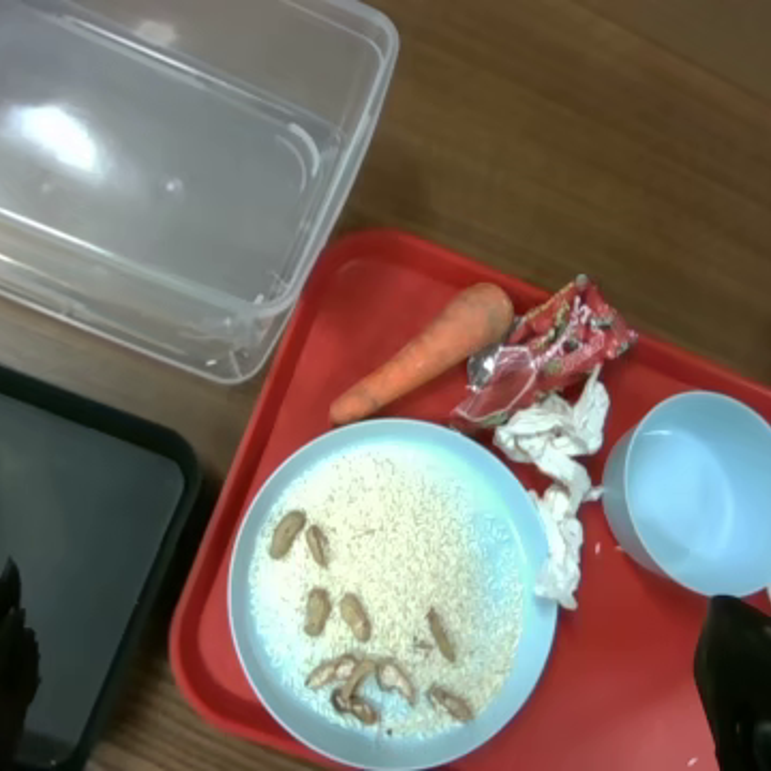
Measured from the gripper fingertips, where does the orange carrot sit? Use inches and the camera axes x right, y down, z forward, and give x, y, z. (2.5, -2.8, 12.5)
